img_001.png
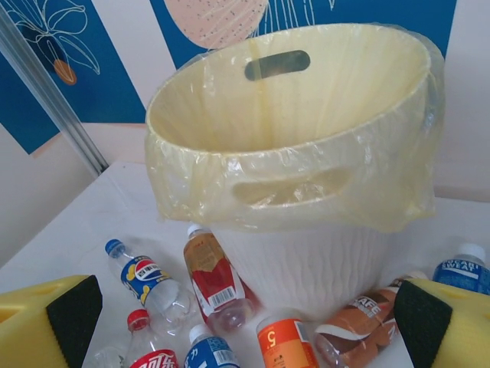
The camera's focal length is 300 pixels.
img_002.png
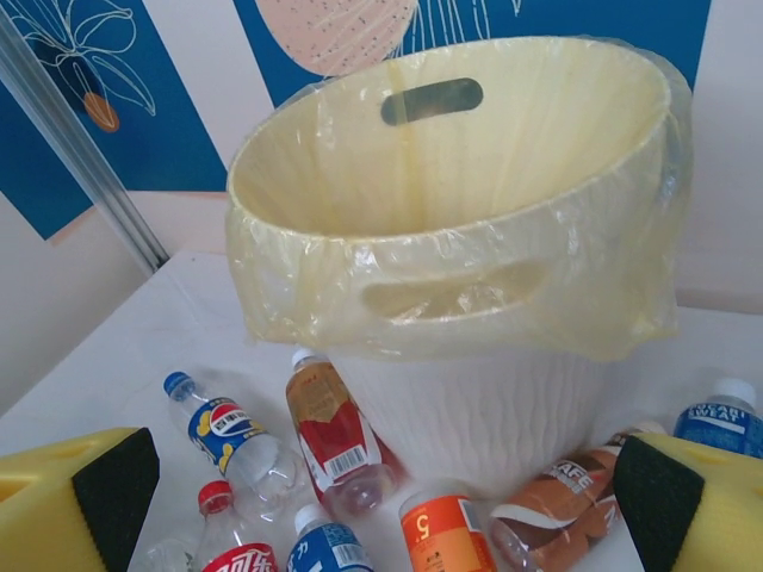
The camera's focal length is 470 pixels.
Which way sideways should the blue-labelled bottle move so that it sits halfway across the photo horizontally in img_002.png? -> right
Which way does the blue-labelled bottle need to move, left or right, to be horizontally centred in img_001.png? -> right
